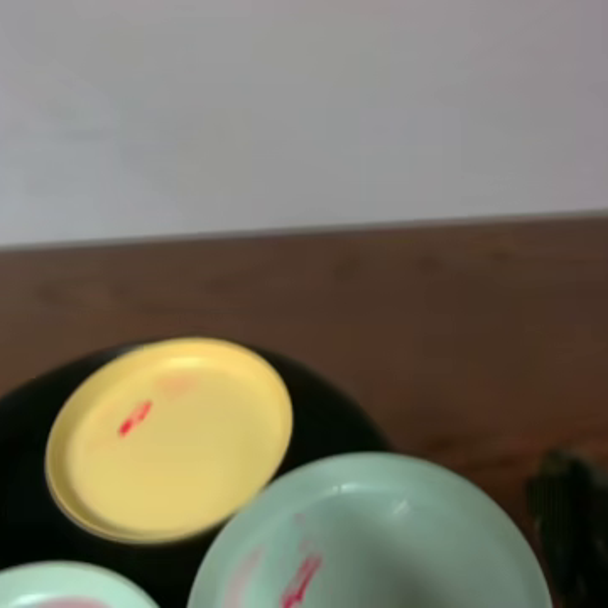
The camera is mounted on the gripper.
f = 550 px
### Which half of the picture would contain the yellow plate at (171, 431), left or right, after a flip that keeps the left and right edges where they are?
left

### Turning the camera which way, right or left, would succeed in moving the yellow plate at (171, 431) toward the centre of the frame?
left

